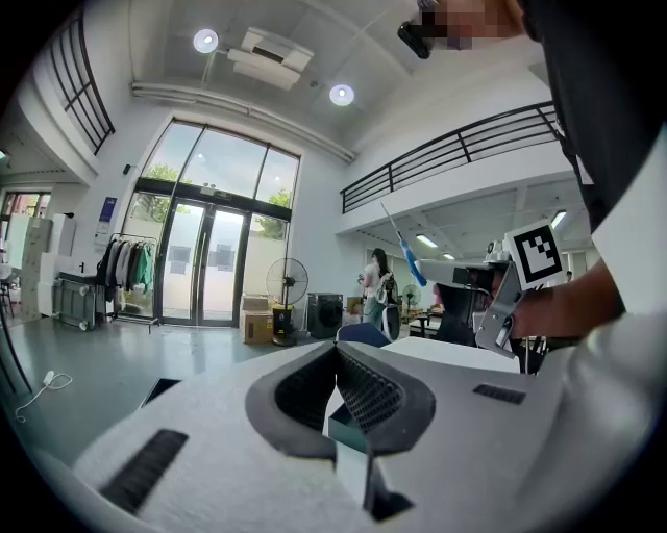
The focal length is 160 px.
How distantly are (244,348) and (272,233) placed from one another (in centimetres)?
247.8

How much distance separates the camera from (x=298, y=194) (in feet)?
11.984

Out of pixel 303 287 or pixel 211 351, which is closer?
pixel 211 351

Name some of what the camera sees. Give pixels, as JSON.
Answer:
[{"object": "box", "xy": [343, 425]}]

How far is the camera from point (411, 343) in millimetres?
792

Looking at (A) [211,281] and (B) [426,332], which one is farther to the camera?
(A) [211,281]

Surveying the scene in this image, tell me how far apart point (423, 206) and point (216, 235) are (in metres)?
4.021

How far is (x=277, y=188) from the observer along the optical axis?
11.793ft

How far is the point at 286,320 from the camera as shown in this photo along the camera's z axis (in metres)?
2.909

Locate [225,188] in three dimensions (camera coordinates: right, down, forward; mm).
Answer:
(-2373, -1685, 2853)

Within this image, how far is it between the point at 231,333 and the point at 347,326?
275.5 cm

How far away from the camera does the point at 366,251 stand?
4.991m

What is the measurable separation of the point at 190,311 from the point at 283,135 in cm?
470.0

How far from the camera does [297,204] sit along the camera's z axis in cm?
363.0

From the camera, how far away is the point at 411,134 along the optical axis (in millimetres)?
2728

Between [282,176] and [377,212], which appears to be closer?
[377,212]

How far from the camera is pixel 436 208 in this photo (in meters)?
2.826

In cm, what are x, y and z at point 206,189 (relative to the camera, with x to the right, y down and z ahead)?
(-262.6, -156.8, 254.7)
